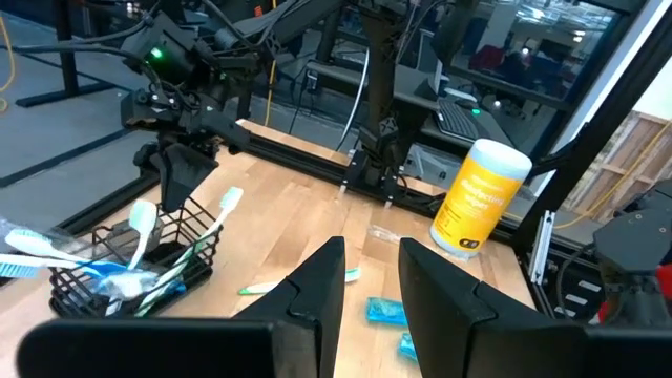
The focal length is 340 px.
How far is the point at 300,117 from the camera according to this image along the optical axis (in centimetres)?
354.3

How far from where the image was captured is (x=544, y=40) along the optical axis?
3160mm

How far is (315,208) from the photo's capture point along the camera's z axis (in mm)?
680

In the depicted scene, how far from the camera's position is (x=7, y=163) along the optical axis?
1747mm

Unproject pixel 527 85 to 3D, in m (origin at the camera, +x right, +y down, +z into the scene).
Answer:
(1.860, -1.055, 3.328)

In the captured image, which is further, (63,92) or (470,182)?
(63,92)

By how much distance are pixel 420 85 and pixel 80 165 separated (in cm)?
189.5

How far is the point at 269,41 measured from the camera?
448 millimetres

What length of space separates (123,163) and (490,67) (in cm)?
330.6

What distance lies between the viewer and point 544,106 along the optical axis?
3.347m

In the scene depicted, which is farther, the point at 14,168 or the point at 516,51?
the point at 516,51

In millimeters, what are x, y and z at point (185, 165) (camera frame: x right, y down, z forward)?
(-182, -32, 399)

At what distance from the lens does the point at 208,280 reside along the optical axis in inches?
18.24

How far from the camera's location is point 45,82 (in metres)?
2.583

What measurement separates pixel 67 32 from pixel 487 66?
3545mm

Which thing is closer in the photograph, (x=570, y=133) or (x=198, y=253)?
(x=198, y=253)

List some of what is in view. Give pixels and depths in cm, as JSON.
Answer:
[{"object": "table", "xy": [236, 268], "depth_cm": 49.5}]

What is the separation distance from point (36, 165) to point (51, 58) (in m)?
1.791
